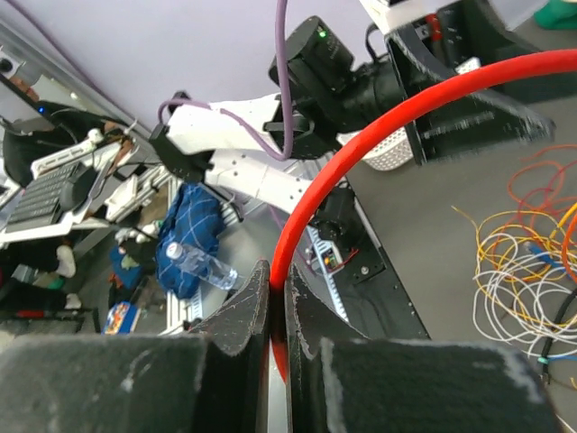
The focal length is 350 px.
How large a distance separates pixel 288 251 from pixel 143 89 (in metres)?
0.736

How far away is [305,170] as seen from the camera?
0.905m

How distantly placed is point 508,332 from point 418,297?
0.136 m

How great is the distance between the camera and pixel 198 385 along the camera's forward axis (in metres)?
0.031

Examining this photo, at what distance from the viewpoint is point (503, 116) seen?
0.752ft

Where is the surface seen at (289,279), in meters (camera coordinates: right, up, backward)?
(0.000, -0.020, -0.116)

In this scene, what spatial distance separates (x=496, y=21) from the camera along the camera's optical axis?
29.2cm

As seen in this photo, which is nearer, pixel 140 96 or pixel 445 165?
pixel 445 165

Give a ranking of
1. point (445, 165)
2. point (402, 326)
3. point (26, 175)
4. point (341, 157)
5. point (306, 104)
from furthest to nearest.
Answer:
point (26, 175) > point (445, 165) > point (402, 326) > point (306, 104) > point (341, 157)

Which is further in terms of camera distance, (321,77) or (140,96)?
(140,96)

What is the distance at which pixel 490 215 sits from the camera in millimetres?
578

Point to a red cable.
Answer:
(288, 238)

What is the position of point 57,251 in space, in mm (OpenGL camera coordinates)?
(-2024, -277, -3063)

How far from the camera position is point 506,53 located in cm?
29.2

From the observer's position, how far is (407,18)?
10.80 inches

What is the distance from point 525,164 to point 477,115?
0.436m

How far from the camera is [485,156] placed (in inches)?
24.89

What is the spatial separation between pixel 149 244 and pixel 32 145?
1.337 metres
